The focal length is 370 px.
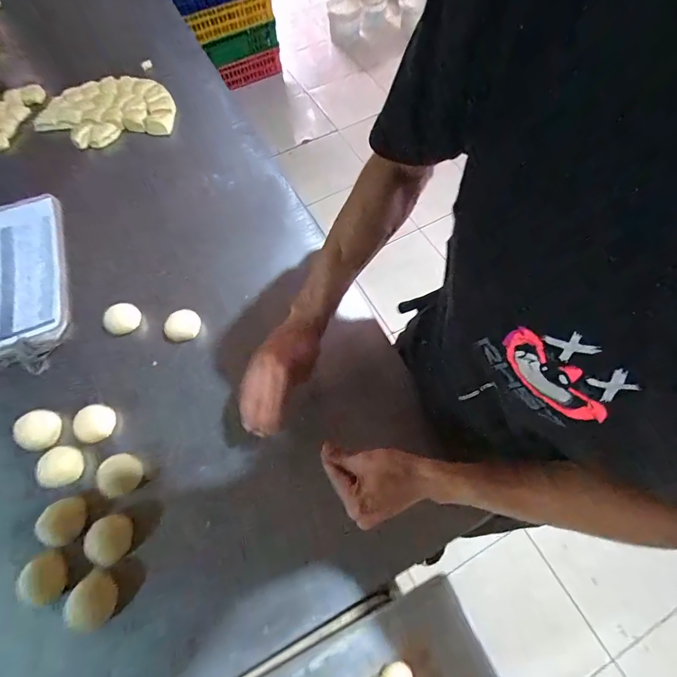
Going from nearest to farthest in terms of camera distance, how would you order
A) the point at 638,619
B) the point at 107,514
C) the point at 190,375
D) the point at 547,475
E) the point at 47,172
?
1. the point at 547,475
2. the point at 107,514
3. the point at 190,375
4. the point at 47,172
5. the point at 638,619

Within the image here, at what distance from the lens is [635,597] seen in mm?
1190

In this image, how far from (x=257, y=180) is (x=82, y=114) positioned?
0.460m

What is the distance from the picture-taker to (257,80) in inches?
92.52

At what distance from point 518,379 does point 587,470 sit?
0.156 meters

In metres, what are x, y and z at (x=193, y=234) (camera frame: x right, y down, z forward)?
(-0.272, -0.194, 0.690)

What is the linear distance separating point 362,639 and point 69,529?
399 mm

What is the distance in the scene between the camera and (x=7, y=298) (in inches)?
26.03

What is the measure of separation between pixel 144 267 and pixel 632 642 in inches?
66.08

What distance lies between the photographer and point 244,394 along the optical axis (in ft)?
1.485

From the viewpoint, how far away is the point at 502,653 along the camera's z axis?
108.8cm

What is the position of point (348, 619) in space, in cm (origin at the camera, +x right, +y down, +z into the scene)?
(1.3, 34.4, 45.1)

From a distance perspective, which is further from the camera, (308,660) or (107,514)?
(107,514)

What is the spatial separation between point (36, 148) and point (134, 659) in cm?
96.3

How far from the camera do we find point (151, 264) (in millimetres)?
650

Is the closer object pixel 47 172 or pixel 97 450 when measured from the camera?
pixel 97 450

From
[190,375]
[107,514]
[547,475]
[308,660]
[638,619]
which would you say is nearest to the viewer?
[547,475]

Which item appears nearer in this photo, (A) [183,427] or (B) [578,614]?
(A) [183,427]

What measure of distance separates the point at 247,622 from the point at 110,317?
0.484 metres

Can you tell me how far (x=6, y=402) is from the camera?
1.890ft

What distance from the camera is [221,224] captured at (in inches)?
27.82

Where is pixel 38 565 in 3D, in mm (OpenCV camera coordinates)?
(-373, 281, 458)

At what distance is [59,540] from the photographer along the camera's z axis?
47.8 cm
